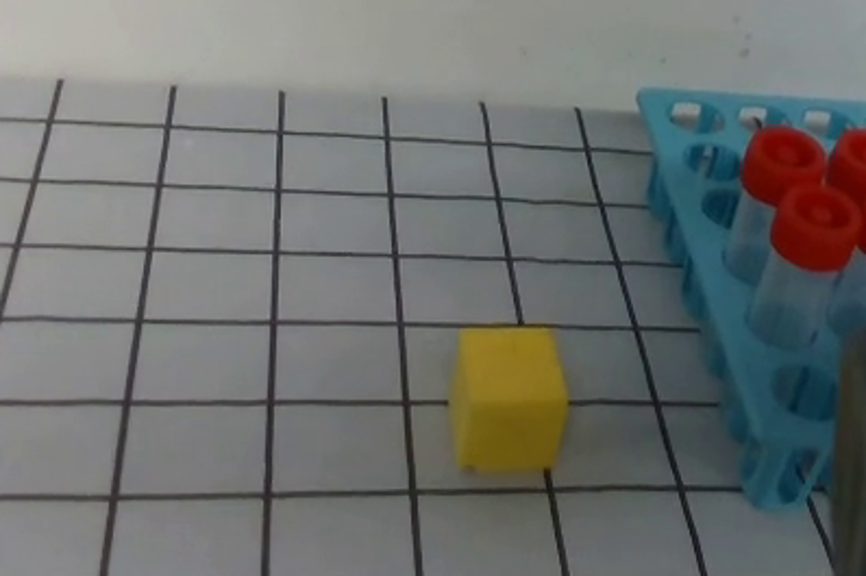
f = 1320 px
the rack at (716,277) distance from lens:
54 cm
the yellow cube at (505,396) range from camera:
48 cm
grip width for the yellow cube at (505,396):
5 cm
